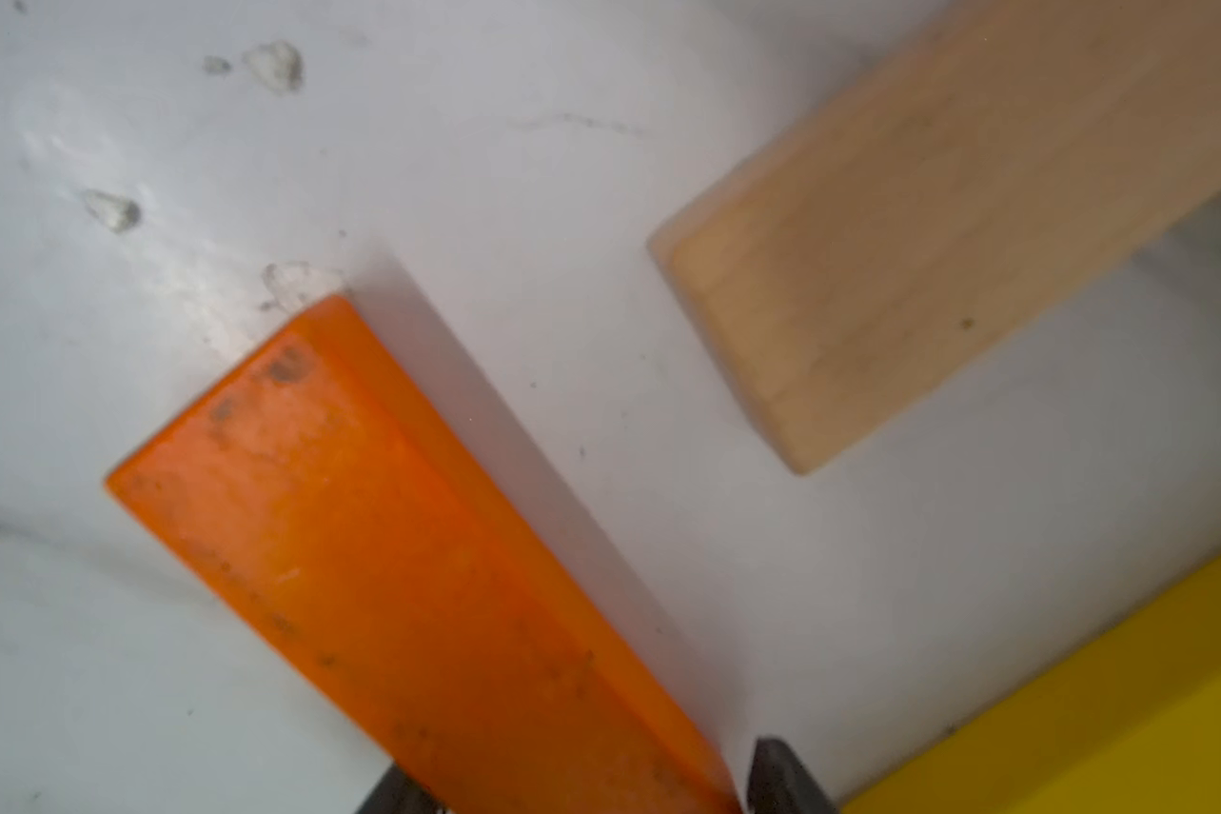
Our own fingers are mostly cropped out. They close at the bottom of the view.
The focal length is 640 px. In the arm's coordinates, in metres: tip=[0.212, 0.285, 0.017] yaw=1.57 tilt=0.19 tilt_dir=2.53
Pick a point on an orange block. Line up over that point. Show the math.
Orange block: pixel (422, 604)
Where the gripper would land: (595, 784)
Offset right in the picture ≈ -0.021 m
Offset up in the picture ≈ 0.037 m
Picture right, in the arm's axes = (cos(yaw), sin(yaw)) = (cos(1.57), sin(1.57)) = (0.001, 1.000)
Picture up, in the arm's axes = (-sin(yaw), cos(yaw)) = (-1.000, 0.001)
Move = offset right · picture right + offset up · picture up = -0.021 · (0.001, 1.000) + 0.037 · (-1.000, 0.001) = (-0.037, -0.021) m
Goal = tip + move = (0.212, 0.285) + (-0.037, -0.021) = (0.175, 0.264) m
Length of the move = √((-0.037)² + (-0.021)²) = 0.043 m
Lined up to begin with (within 0.02 m)? 0.043 ≥ 0.02, so no
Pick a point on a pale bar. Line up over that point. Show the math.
Pale bar: pixel (985, 169)
Where the gripper would land: (595, 784)
Offset right in the picture ≈ 0.038 m
Offset up in the picture ≈ 0.080 m
Picture right, in the arm's axes = (cos(yaw), sin(yaw)) = (cos(1.57), sin(1.57)) = (0.001, 1.000)
Picture up, in the arm's axes = (-sin(yaw), cos(yaw)) = (-1.000, 0.001)
Move = offset right · picture right + offset up · picture up = 0.038 · (0.001, 1.000) + 0.080 · (-1.000, 0.001) = (-0.080, 0.038) m
Goal = tip + move = (0.212, 0.285) + (-0.080, 0.038) = (0.132, 0.323) m
Length of the move = √((-0.080)² + 0.038²) = 0.089 m
Lined up to begin with (within 0.02 m)? 0.089 ≥ 0.02, so no
